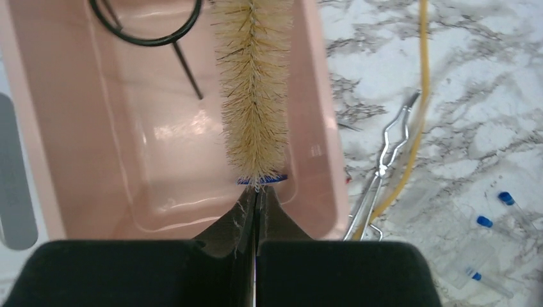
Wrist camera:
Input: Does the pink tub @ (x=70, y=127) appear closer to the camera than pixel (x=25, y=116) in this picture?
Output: No.
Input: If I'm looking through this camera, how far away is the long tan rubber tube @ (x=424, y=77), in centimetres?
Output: Around 37.8 centimetres.
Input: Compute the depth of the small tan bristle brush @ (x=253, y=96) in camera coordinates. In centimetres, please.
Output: The camera is 11.7 centimetres from the small tan bristle brush @ (x=253, y=96).
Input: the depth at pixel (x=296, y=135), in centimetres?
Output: 28.6 centimetres, roughly.
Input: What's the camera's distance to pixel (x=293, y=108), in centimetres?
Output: Approximately 27.8 centimetres.
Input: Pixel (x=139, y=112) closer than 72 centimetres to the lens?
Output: Yes.
